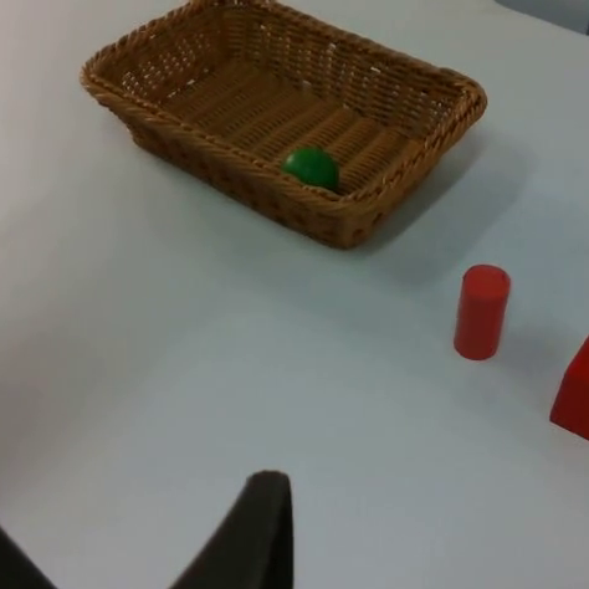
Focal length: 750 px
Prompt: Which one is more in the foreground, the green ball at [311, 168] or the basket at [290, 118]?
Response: The green ball.

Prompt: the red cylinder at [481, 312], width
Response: About 2.8 cm, judging by the image.

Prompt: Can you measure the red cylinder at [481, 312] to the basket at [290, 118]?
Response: Estimated: 29.3 cm.

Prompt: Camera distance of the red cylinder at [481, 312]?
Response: Maybe 45.2 cm.

